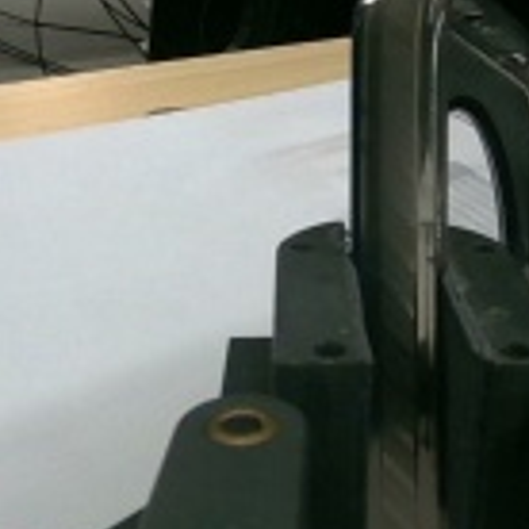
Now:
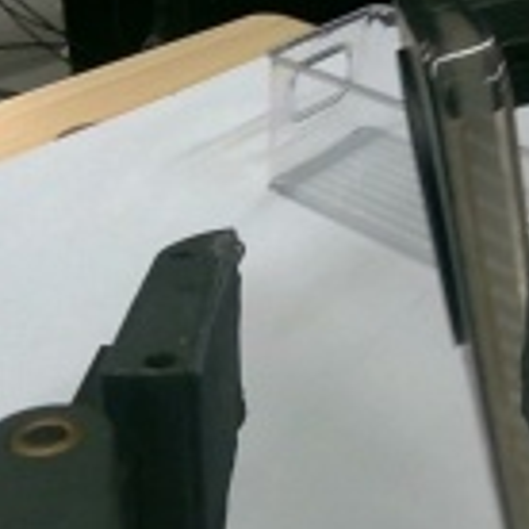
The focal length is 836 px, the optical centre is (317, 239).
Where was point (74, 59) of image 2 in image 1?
[152, 53]
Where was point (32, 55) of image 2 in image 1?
[113, 44]
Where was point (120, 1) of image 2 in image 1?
[209, 7]
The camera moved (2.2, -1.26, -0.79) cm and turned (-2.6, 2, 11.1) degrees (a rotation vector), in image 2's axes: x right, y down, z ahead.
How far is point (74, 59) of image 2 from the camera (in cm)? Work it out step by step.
Same point in image 1: (152, 53)
Lens distortion: small
Corrected for the turn = (152, 53) rotated by (2.6, -2, -11.1) degrees = (83, 50)
Shift in x = 83 - 74 = 9 px, too small to triangulate
Depth ≈ 163.2 cm
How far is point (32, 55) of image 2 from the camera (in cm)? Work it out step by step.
Same point in image 1: (113, 44)
Lens distortion: small
Corrected for the turn = (113, 44) rotated by (2.6, -2, -11.1) degrees = (41, 49)
Shift in x = 41 - 32 = 9 px, too small to triangulate
Depth ≈ 200.4 cm
